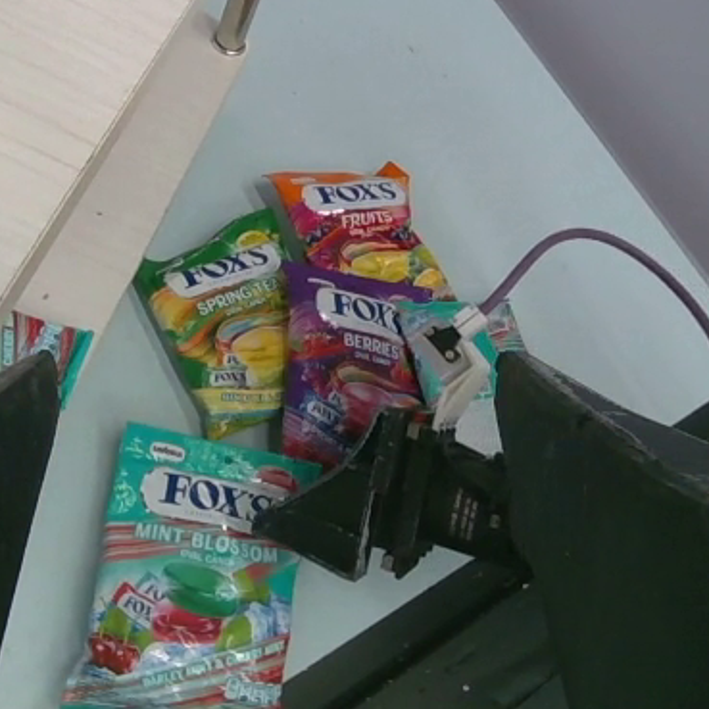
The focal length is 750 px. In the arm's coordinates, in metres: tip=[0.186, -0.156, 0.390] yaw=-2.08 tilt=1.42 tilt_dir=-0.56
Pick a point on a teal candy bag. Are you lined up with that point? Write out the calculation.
Teal candy bag: pixel (193, 598)
Where the gripper would land if lowered straight down: (95, 596)
Error right in the picture ≈ 0.057 m
Error up in the picture ≈ 0.000 m
Picture right, in the arm's axes = (cos(yaw), sin(yaw)) = (cos(-2.08), sin(-2.08)) = (-0.487, -0.873)
Picture up, in the arm's axes = (-sin(yaw), cos(yaw)) = (0.873, -0.487)
Move = error right × picture right + error up × picture up = 0.057 × (-0.487, -0.873) + 0.000 × (0.873, -0.487) = (-0.028, -0.050) m
Target = tip + move = (0.186, -0.156) + (-0.028, -0.050) = (0.158, -0.206) m
Distance to move = √((-0.028)² + (-0.050)²) = 0.057 m
Lined up (within 0.02 m)? 0.057 ≥ 0.02, so no
